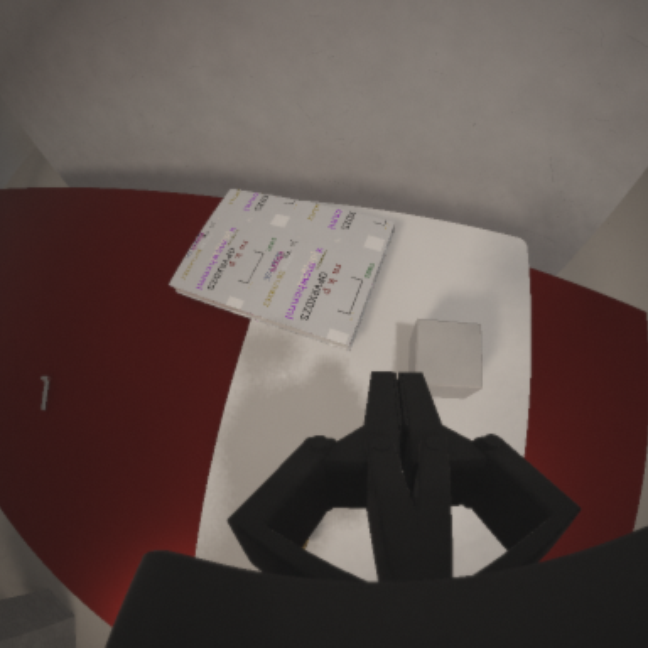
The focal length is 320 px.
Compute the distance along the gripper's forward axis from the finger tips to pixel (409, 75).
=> about 13.4 in
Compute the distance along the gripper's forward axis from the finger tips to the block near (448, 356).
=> about 3.7 in
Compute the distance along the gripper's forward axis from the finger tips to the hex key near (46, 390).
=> about 3.6 in
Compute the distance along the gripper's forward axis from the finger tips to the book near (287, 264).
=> about 7.2 in
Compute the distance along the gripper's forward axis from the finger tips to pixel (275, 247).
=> about 7.7 in
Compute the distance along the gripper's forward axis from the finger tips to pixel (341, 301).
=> about 6.2 in
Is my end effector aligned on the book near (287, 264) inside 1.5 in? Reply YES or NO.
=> NO
